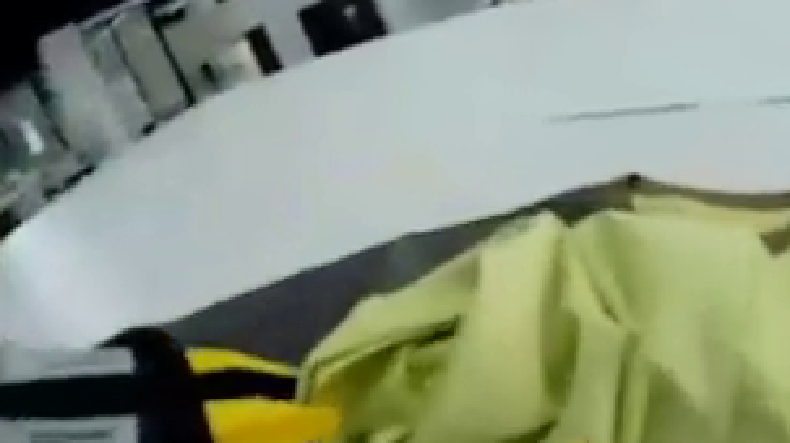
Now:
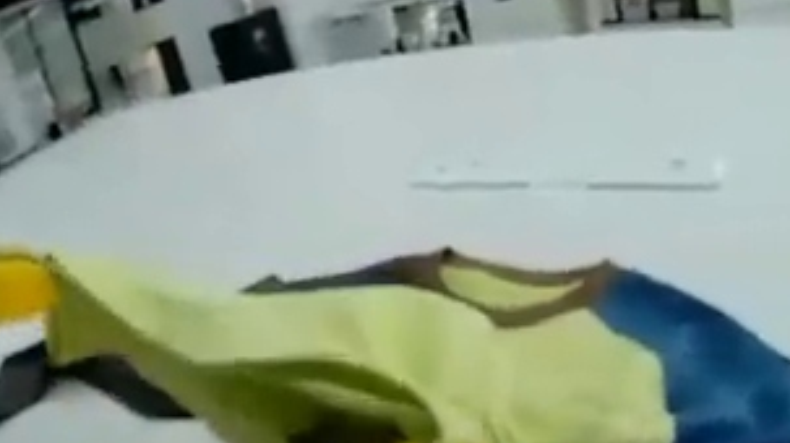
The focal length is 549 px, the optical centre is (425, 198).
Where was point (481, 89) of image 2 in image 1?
[606, 23]
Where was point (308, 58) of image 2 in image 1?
[405, 26]
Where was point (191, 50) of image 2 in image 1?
[282, 35]
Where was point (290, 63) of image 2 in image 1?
[387, 32]
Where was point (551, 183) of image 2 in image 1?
[724, 103]
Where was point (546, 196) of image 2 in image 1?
[724, 117]
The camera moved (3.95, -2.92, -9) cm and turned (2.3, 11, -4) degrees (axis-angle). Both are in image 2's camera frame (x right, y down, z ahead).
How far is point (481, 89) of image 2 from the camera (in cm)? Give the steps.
In image 1: (606, 23)
Lens distortion: too large to triangulate
Estimated depth ≈ 81.6 cm
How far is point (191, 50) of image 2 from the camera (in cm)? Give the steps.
In image 1: (282, 35)
Lens distortion: too large to triangulate
Estimated depth ≈ 309.8 cm
